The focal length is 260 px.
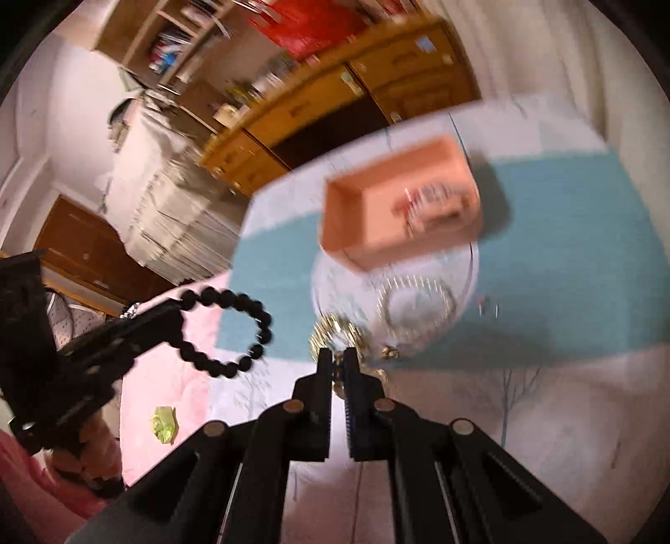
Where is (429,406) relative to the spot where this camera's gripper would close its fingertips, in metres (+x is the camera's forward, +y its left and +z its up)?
(0.070, -0.082, -0.069)

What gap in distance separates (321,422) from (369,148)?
1.355 ft

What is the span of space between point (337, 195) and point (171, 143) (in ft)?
4.155

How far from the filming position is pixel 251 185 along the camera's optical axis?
1158mm

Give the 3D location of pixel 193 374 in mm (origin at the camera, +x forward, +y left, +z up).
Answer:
(708, 464, -282)

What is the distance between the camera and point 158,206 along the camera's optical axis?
3.930ft

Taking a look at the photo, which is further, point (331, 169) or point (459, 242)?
point (331, 169)

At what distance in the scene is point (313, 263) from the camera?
0.352 m

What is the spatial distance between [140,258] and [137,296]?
108.0 centimetres

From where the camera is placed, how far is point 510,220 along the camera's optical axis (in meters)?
0.209

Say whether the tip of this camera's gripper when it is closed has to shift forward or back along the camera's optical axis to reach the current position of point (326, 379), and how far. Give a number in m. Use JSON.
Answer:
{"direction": "back", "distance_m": 0.029}

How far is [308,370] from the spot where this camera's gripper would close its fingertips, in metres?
0.176

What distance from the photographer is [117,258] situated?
2.213 m

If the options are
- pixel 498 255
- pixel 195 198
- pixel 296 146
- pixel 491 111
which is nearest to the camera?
pixel 498 255

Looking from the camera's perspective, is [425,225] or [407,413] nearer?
[407,413]

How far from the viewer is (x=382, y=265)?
275 millimetres

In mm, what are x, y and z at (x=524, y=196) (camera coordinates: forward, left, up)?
(205, -200, 98)

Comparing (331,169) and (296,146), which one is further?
(296,146)

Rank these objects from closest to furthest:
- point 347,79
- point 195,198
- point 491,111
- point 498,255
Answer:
1. point 498,255
2. point 491,111
3. point 347,79
4. point 195,198

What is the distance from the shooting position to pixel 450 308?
0.222 m

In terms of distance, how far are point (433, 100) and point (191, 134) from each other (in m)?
1.179

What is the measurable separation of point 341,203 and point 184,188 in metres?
1.148

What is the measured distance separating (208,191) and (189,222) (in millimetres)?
261

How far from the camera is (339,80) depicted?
63.6 cm

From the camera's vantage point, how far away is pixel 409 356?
0.228 meters

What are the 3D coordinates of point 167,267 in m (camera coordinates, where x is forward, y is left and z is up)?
(1.860, 1.458, 0.178)

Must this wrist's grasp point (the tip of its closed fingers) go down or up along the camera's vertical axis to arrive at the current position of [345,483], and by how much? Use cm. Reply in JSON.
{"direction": "down", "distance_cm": 16.7}
